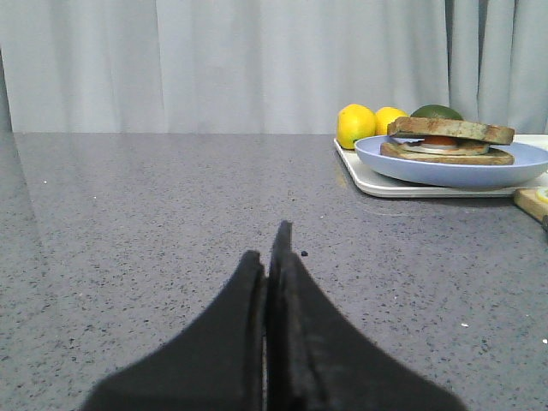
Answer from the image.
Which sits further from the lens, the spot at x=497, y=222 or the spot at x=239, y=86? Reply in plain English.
Farther: the spot at x=239, y=86
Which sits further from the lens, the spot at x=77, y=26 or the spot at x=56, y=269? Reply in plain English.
Farther: the spot at x=77, y=26
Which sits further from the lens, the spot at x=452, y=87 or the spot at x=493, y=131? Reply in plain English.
Farther: the spot at x=452, y=87
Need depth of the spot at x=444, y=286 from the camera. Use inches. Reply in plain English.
11.8 in or so.
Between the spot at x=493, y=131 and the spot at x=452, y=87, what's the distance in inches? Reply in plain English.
Roughly 11.8 in in a straight line.
